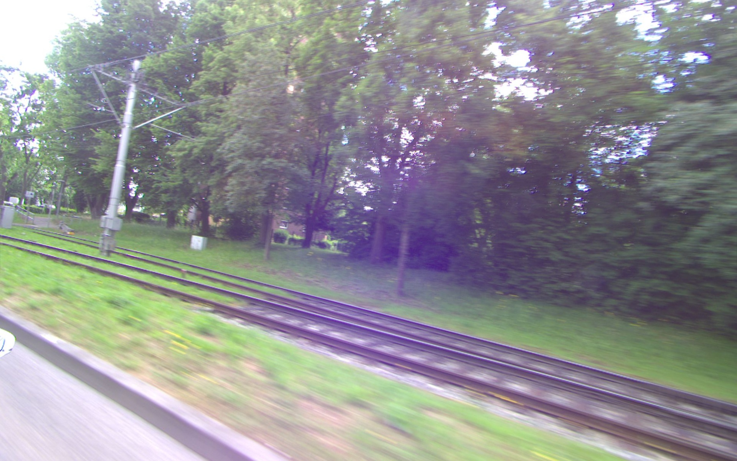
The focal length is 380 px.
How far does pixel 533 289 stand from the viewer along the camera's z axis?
15.1 meters

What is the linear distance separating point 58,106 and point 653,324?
141 ft

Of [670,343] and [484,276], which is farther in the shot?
[484,276]

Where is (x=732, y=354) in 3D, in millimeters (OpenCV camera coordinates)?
(10413, 3150, 10883)

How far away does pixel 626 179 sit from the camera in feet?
45.8

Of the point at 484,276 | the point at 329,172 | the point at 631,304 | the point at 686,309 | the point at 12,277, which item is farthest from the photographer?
the point at 329,172

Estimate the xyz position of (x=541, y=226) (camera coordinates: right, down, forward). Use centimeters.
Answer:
(676, -55, 1496)

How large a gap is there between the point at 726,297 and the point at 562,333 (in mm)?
5409

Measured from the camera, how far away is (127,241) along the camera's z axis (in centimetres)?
2536

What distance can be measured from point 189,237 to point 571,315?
2549 cm

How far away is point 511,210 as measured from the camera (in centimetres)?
1577

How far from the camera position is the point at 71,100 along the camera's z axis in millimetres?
30230

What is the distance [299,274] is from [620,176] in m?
13.6

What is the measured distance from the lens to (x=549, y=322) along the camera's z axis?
12.2 metres

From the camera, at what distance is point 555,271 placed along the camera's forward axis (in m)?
14.4

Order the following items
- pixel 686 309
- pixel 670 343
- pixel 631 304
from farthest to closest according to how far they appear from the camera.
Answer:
pixel 631 304 → pixel 686 309 → pixel 670 343

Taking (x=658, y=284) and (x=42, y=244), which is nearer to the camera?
(x=658, y=284)

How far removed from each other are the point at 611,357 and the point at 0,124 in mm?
66015

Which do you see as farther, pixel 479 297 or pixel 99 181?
pixel 99 181

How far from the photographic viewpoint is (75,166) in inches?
1256

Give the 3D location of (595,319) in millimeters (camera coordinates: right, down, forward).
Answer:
(7900, 2665, 13268)

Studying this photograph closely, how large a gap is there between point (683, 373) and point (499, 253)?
825cm

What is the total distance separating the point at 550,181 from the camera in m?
13.9
